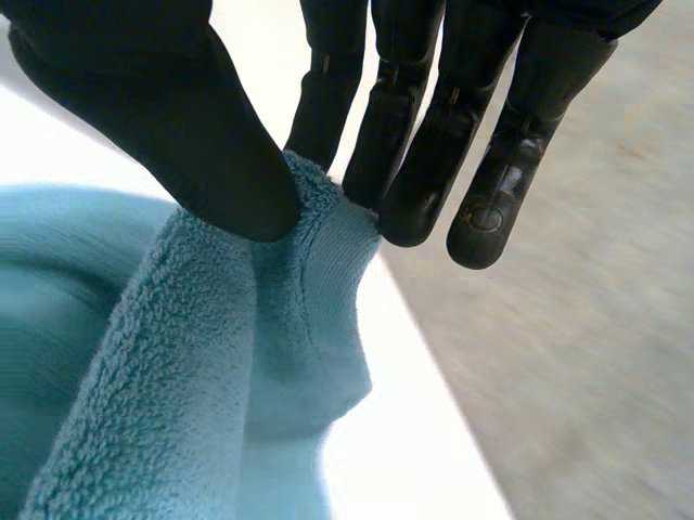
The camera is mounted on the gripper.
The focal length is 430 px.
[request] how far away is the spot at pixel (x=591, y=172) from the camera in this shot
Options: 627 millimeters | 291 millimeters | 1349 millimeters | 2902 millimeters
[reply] 627 millimeters
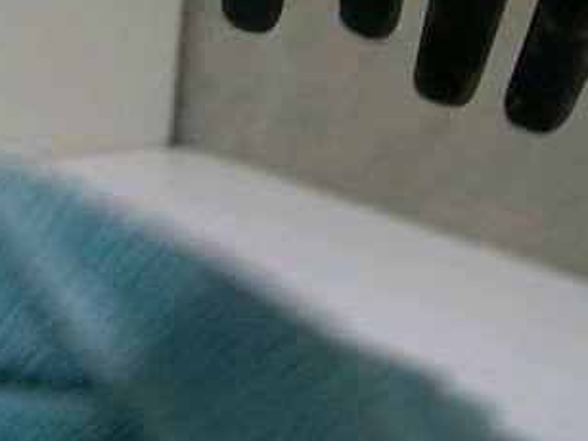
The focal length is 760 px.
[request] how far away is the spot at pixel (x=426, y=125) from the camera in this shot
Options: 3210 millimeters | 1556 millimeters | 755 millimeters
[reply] 755 millimeters
